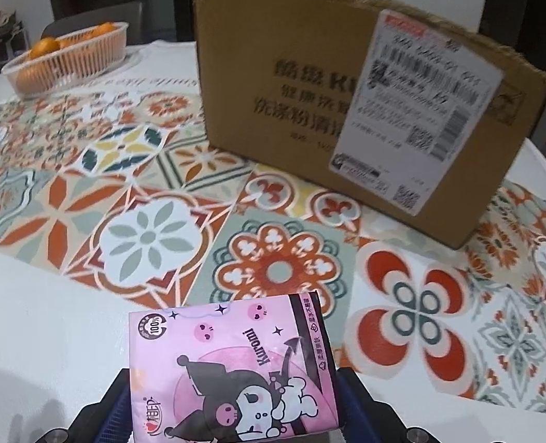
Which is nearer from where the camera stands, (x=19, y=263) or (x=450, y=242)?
(x=19, y=263)

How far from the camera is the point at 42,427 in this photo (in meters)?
0.107

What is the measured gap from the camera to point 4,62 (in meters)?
1.309

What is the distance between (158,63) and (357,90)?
0.446m

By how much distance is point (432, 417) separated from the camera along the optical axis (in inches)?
5.29

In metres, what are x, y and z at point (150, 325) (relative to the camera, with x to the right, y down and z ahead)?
(-0.042, 0.035, 0.100)

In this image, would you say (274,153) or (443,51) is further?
(274,153)

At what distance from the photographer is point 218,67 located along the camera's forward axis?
22.0cm

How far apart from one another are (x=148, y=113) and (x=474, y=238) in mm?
359

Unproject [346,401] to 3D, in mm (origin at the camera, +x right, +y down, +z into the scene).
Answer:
(25, 56, 89)

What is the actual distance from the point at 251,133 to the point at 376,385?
0.657ft

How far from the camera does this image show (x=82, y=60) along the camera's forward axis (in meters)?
0.424

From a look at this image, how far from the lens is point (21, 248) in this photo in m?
0.190

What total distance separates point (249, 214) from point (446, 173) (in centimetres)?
14.0

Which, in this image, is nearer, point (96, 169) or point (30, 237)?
point (30, 237)

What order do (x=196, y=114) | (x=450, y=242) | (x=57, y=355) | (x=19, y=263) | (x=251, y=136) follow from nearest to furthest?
(x=57, y=355), (x=19, y=263), (x=450, y=242), (x=251, y=136), (x=196, y=114)

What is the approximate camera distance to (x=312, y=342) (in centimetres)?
10.2

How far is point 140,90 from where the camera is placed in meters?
0.398

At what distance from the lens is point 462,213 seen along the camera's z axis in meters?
0.199

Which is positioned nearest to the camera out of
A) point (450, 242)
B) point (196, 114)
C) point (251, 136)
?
point (450, 242)

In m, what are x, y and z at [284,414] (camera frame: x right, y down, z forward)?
(0.005, 0.059, 0.085)

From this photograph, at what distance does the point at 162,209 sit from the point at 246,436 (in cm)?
17.9

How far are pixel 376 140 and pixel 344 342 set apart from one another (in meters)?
0.130
